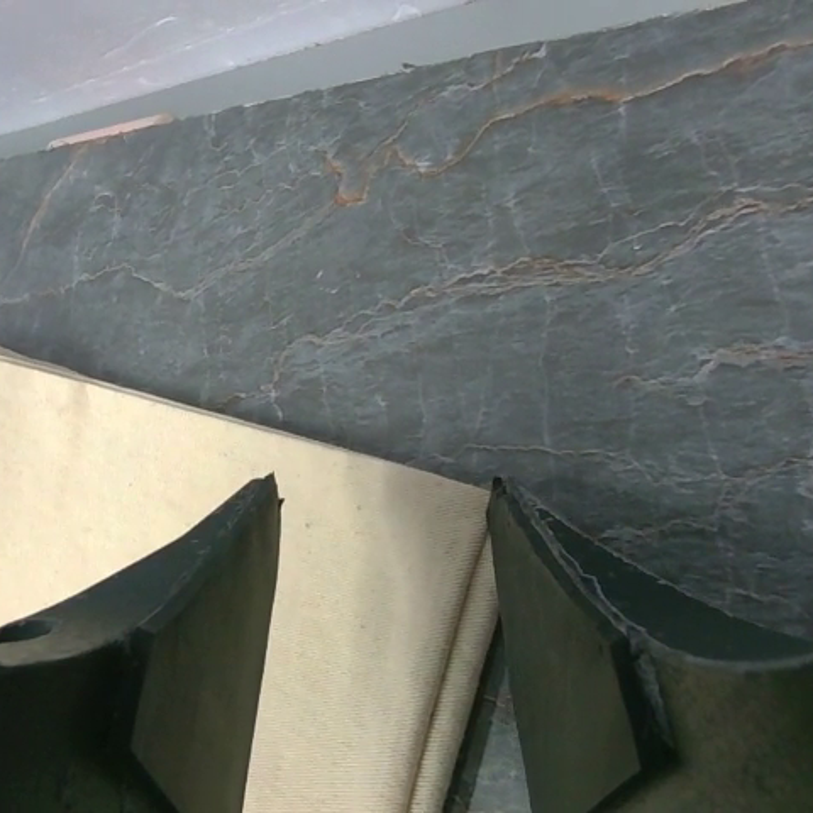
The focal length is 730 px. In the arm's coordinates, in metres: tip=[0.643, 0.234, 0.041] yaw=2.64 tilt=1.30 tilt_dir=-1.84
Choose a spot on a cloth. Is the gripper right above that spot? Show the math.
Cloth: at (7, 475)
Going straight down, the gripper lands at: (442, 506)
Gap right in the picture ≈ -0.200 m
Gap up in the picture ≈ 0.035 m
Picture right, in the arm's axes = (cos(yaw), sin(yaw)) = (cos(2.64), sin(2.64)) = (-0.877, 0.481)
Picture up, in the arm's axes = (-sin(yaw), cos(yaw)) = (-0.481, -0.877)
Move = gap right × picture right + gap up × picture up = -0.200 × (-0.877, 0.481) + 0.035 × (-0.481, -0.877) = (0.159, -0.127) m
New position = tip + move = (0.643, 0.234) + (0.159, -0.127) = (0.802, 0.107) m
Length of the move = √(0.159² + (-0.127)²) = 0.203 m
Lined up (within 0.02 m)? 0.203 ≥ 0.02, so no
